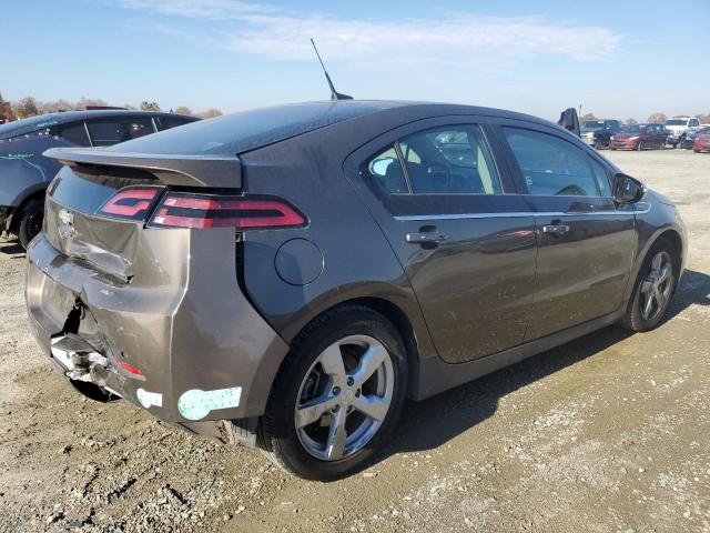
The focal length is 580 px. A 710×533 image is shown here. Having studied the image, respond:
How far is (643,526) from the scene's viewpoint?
2398 millimetres

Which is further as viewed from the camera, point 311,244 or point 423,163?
point 423,163

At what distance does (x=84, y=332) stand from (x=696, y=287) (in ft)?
18.7

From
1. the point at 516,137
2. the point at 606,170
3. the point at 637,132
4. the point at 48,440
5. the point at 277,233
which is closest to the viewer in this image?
the point at 277,233

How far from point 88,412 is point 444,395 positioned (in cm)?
202

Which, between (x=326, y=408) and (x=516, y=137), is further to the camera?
(x=516, y=137)

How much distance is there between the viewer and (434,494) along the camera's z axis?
2578 millimetres

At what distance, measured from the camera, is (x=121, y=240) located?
2279 millimetres

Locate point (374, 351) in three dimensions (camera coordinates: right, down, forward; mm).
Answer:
(87, 382, 2619)

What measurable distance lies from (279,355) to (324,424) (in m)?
0.57

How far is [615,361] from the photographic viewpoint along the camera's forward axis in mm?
4074

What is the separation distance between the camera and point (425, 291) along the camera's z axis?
2725mm

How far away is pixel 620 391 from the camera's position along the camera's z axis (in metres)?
3.62

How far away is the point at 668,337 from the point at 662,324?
0.32 m

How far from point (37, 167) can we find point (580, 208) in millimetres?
5704

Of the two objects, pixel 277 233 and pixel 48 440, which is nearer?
pixel 277 233

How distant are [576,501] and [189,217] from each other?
80.2 inches

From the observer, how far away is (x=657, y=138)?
3406cm

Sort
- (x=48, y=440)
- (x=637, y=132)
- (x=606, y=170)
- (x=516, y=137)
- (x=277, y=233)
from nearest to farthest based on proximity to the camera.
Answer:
(x=277, y=233), (x=48, y=440), (x=516, y=137), (x=606, y=170), (x=637, y=132)

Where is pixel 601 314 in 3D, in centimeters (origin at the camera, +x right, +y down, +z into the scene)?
(171, 33, 402)

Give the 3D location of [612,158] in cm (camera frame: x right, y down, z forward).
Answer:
(1196, -502, 2695)

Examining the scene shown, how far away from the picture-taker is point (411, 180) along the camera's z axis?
2.81m

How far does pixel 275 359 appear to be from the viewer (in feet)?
7.36
